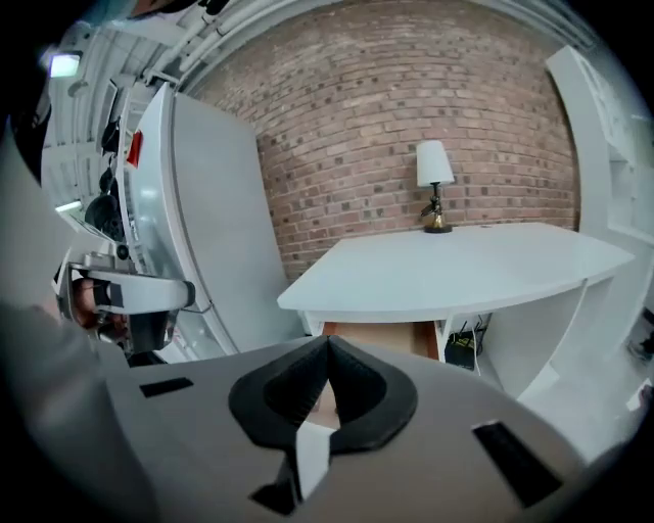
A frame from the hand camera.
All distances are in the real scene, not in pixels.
Going straight from point (218,197) to point (399,347) covers 84 cm.
The camera's distance to point (399,347) comes out to 39 cm.
Ranking point (416,208) and point (218,197) by depth, the farther comes out as point (416,208).
The real-world distance between point (216,238) and point (231,271) is approximately 15 cm.
Of the pair point (216,238) and point (432,325), the one farther out is point (216,238).
